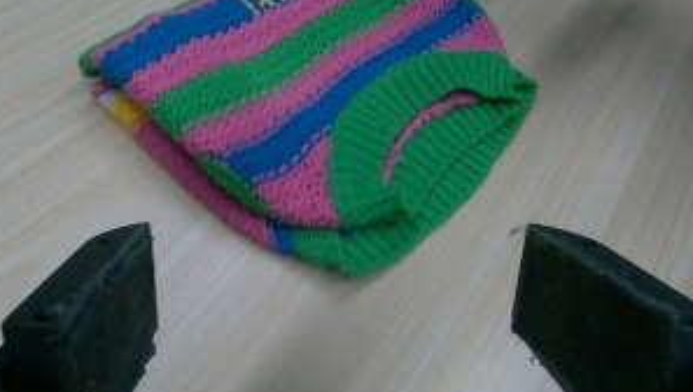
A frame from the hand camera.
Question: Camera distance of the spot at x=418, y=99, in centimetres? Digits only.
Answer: 21.7

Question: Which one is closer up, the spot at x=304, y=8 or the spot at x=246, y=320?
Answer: spot at x=246, y=320

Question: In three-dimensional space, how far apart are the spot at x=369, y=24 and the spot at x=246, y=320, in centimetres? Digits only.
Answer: 14.3

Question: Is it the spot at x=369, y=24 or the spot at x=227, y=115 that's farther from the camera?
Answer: spot at x=369, y=24

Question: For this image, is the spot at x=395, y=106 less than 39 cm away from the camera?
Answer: Yes.

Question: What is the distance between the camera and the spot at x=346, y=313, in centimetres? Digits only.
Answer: 16.8

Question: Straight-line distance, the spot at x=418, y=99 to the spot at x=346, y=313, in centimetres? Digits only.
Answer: 9.8

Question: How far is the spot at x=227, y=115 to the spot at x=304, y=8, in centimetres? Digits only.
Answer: 7.2

